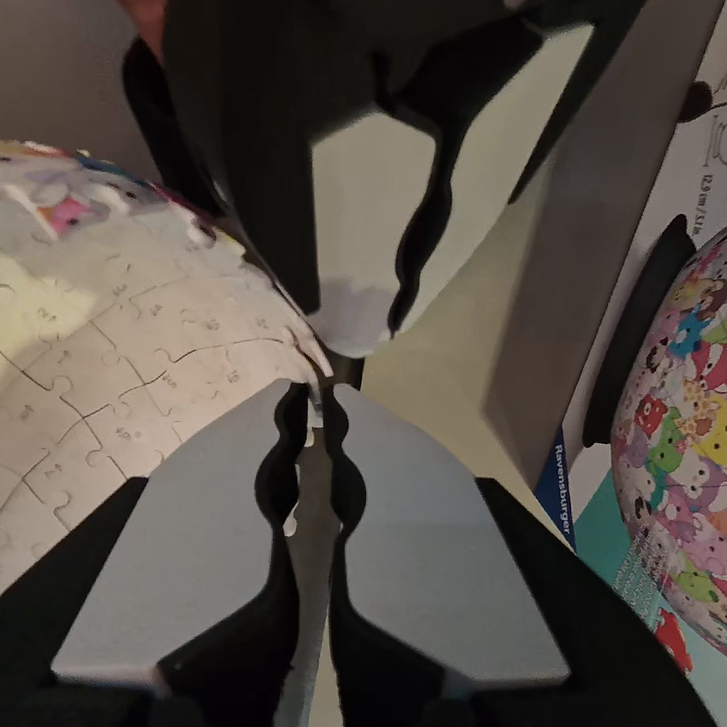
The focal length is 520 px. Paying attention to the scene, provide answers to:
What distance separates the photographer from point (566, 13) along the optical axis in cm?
9.9

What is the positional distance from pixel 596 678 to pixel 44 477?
16.5 cm

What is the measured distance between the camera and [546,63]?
0.342ft

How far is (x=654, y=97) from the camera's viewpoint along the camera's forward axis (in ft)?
0.598

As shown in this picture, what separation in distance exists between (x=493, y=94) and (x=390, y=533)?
78 millimetres

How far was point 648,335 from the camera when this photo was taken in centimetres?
18.4

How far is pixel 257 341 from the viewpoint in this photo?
149 millimetres

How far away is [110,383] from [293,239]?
110mm

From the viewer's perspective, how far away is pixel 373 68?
0.261ft

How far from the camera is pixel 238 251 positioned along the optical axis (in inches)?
4.65

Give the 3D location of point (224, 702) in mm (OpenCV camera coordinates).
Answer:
(-19, 46, 63)

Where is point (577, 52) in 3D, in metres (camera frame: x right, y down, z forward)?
(0.038, -0.055, 0.108)

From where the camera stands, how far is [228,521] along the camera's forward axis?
80 millimetres

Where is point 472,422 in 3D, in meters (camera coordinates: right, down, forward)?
(0.044, 0.026, 0.218)

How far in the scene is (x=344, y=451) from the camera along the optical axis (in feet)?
0.327
